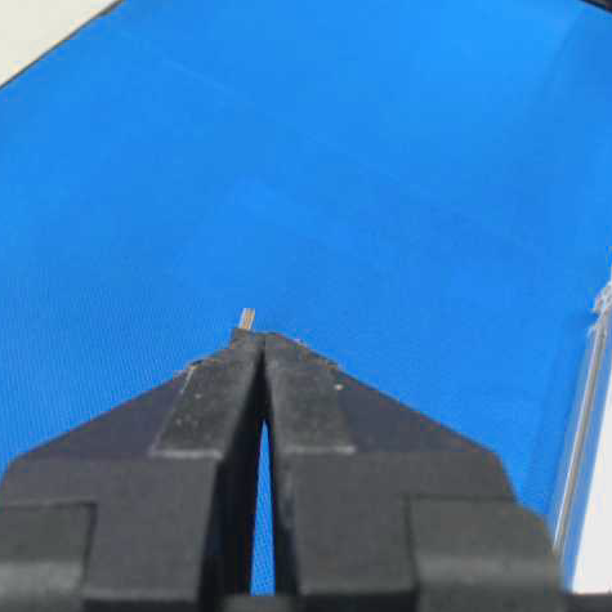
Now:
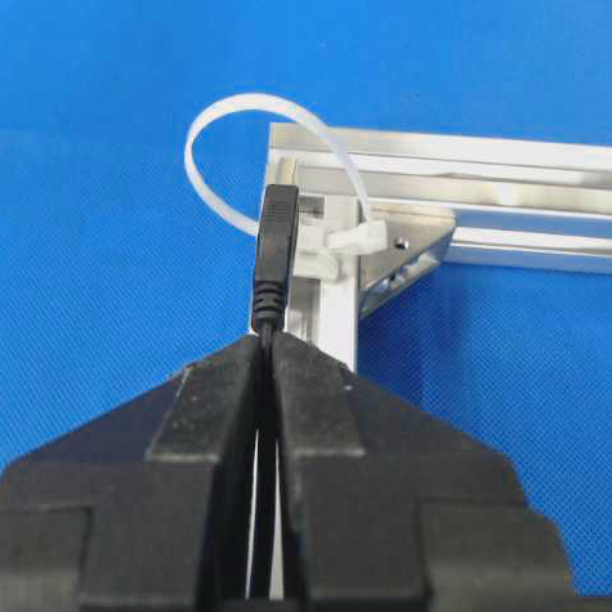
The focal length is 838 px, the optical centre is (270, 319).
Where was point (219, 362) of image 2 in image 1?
on the gripper
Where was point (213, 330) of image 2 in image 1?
[541, 388]
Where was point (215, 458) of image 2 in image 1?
on the gripper
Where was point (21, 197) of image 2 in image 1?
[410, 238]
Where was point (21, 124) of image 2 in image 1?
[416, 188]
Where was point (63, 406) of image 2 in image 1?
[423, 395]
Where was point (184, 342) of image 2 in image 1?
[519, 387]
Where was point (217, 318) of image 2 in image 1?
[545, 381]
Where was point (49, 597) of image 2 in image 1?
on the gripper
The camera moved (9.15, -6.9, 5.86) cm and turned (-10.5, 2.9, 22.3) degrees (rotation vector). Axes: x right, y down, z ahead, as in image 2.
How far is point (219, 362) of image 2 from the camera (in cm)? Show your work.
Same point in image 1: it moves with the camera, so can't triangulate
Estimated depth ≈ 13.2 cm
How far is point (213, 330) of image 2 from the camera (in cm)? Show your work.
Same point in image 1: (541, 388)
Lens distortion: small
Without the rotation = (541, 388) rotated by (10.5, -2.9, -22.3) degrees = (475, 138)
Parallax in x = 475 - 213 = 262 px
Pixels from centre = 475 - 270 = 205 px
Depth = (focal length · move right - pixels from centre · move ahead) / parallax = (838 · 9.15 - 205 · 5.86) / 262 = (7667.7 - 1201.3) / 262 = 6466.4 / 262 = 24.7 cm
